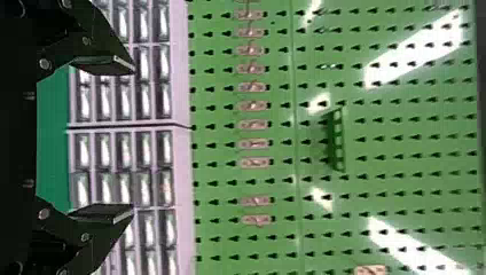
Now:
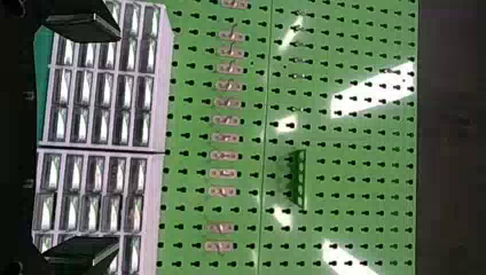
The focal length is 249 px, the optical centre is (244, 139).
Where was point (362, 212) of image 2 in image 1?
[414, 174]
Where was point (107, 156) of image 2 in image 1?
[132, 131]
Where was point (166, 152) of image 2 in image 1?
[192, 128]
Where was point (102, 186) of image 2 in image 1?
[131, 162]
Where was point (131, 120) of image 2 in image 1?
[151, 94]
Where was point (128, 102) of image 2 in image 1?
[146, 74]
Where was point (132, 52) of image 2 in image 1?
[144, 21]
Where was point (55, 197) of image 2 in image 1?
[89, 176]
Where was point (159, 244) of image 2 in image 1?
[196, 221]
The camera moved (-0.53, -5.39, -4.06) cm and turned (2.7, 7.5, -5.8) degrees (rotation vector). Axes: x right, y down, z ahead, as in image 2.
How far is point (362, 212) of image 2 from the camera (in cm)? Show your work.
In image 1: (414, 174)
Lens distortion: small
With the camera's turn undone = (414, 174) rotated by (-2.7, -7.5, 5.8) degrees = (367, 197)
Parallax in y = 197 - 212 = -15 px
Pixels from centre = 197 - 139 = 58 px
Depth = (focal length * move down - pixels from centre * move ahead) / parallax = (249 * (-5.39) - 58 * (-4.06)) / (-15) = (-1342.11 - (-235.48)) / (-15) = -1106.63 / (-15) = 73.8 cm
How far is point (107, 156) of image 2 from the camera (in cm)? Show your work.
In image 1: (132, 131)
Lens distortion: small
With the camera's turn undone = (132, 131) rotated by (-2.7, -7.5, 5.8) degrees = (91, 129)
Parallax in y = 129 - 156 = -27 px
Pixels from centre = 129 - 139 = -10 px
Depth = (focal length * move down - pixels from centre * move ahead) / parallax = (249 * (-5.39) - (-10) * (-4.06)) / (-27) = (-1342.11 - 40.6) / (-27) = -1382.71 / (-27) = 51.2 cm
